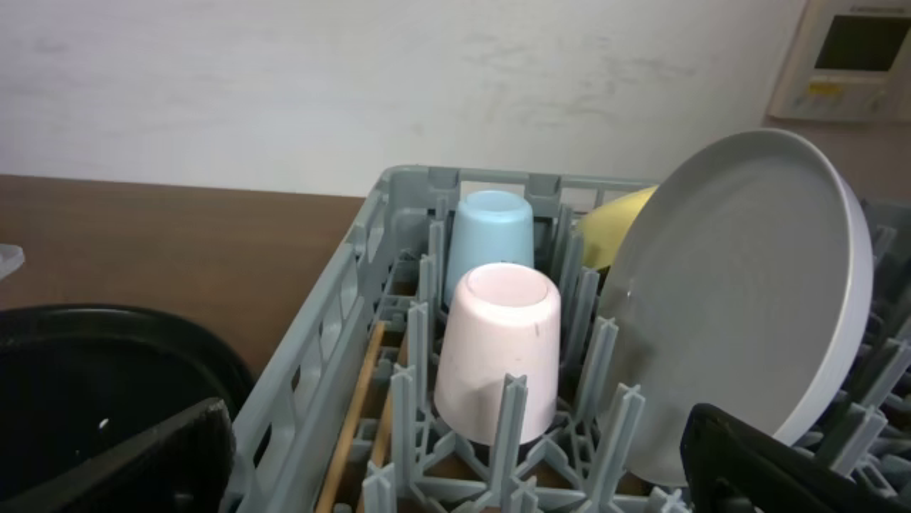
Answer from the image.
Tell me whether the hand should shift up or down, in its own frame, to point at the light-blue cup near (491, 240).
For pointing at the light-blue cup near (491, 240), the required vertical shift in the gripper frame is down.
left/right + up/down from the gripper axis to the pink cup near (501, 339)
The sideways and vertical offset from the gripper's axis to the pink cup near (501, 339) is 0.024 m right and 0.063 m down.
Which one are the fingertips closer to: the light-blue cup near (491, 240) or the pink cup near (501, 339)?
In the comparison of the light-blue cup near (491, 240) and the pink cup near (501, 339), the gripper's nearest is the pink cup.
